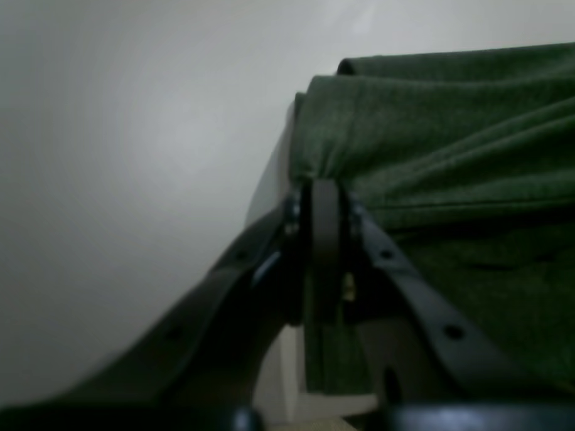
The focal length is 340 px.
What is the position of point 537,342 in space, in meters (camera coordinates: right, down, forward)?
(0.116, 0.059, 0.146)

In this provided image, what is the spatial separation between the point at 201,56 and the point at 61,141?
3.31 inches

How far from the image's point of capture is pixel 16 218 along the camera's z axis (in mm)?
183

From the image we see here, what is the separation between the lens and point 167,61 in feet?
0.608

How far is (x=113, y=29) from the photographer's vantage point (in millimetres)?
188

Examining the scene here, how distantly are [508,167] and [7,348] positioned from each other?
0.259 m

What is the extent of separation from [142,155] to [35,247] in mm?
70

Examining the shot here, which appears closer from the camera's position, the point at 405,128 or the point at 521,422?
the point at 521,422

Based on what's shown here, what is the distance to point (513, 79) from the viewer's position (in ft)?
0.525

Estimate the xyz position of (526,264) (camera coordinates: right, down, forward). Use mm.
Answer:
(117, 24, 156)

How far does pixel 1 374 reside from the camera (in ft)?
0.579

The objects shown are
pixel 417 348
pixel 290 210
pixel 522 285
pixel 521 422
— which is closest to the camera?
pixel 521 422

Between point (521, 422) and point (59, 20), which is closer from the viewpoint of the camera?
point (521, 422)

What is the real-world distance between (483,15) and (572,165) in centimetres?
9.6

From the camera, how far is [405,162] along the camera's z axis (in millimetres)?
156

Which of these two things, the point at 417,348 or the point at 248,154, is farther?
the point at 248,154

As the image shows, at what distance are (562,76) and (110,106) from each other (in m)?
0.229

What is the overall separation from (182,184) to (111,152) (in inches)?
1.57

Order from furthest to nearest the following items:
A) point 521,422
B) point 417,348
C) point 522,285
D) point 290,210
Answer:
point 522,285 > point 290,210 > point 417,348 > point 521,422

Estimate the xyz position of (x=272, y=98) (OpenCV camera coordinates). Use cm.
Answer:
(-0.8, -6.2, 18.1)

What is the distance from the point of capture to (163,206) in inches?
7.08

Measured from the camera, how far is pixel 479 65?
164 millimetres

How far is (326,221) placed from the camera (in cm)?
10.1
